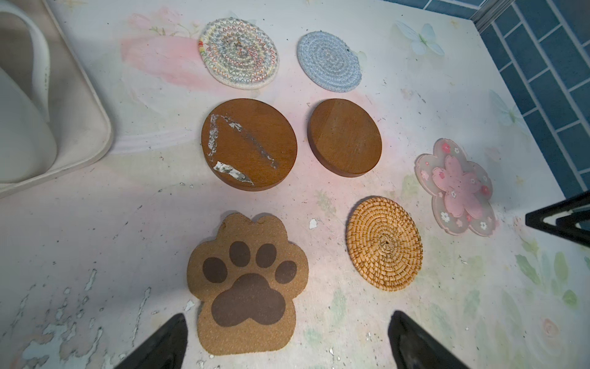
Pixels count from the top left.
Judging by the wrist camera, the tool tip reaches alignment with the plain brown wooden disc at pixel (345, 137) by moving up.
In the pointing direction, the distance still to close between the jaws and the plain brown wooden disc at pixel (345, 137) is 8.7 in.
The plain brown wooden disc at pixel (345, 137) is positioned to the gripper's right.
